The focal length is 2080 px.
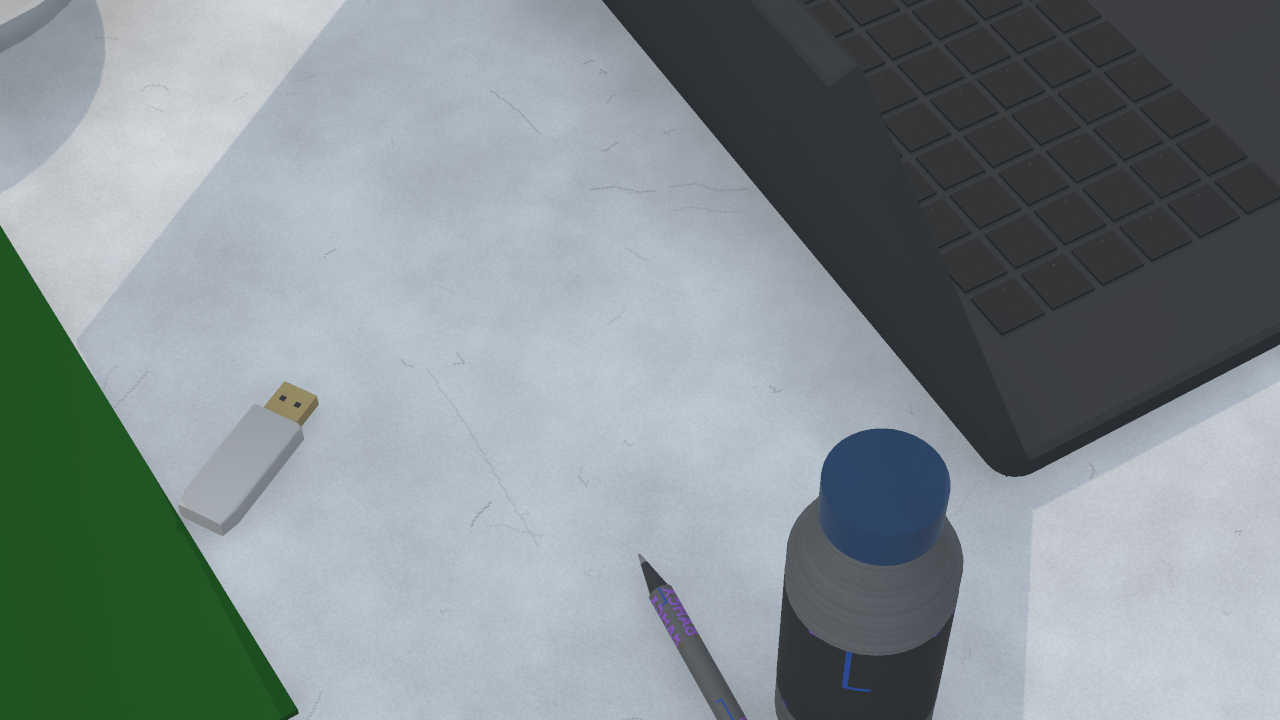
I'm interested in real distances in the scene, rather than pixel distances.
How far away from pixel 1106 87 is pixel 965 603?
200 mm

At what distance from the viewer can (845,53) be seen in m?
0.42

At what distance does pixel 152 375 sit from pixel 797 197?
20.5cm

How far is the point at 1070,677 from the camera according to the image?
1.875ft

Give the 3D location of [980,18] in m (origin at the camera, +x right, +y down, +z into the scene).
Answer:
(0.116, -0.117, 0.712)

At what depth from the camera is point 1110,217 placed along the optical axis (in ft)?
2.15

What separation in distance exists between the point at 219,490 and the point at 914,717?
21.0 cm

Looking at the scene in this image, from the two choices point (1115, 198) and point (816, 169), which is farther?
point (1115, 198)

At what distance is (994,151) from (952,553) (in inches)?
8.33

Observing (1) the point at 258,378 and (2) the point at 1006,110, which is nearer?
(1) the point at 258,378

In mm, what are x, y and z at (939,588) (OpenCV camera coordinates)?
(71, 54, 496)

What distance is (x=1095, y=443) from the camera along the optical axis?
619mm

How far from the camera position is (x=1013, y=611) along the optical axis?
1.917ft

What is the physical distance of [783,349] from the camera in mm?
642

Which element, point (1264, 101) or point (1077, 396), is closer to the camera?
point (1077, 396)

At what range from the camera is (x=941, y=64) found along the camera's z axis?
2.289ft

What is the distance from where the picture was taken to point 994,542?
1.963 ft
